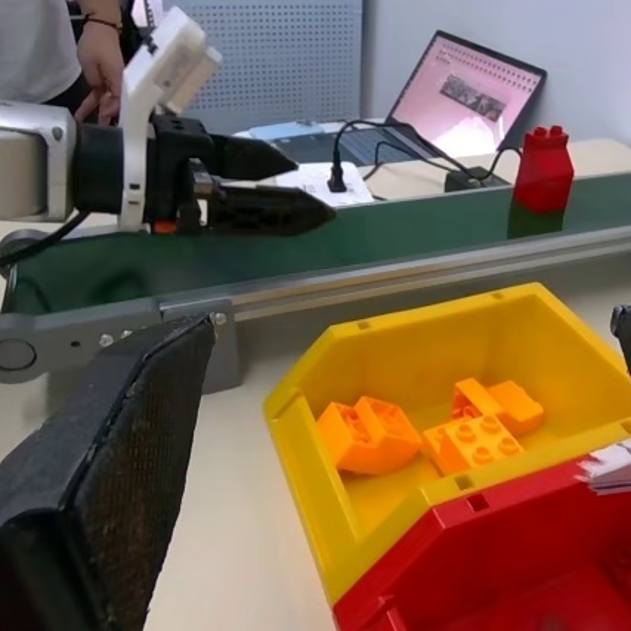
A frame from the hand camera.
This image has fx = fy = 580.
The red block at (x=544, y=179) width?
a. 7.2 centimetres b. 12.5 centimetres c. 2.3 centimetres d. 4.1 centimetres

d

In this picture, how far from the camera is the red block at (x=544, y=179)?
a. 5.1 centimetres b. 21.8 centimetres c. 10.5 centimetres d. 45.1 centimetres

d

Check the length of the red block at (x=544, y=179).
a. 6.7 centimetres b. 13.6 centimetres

a

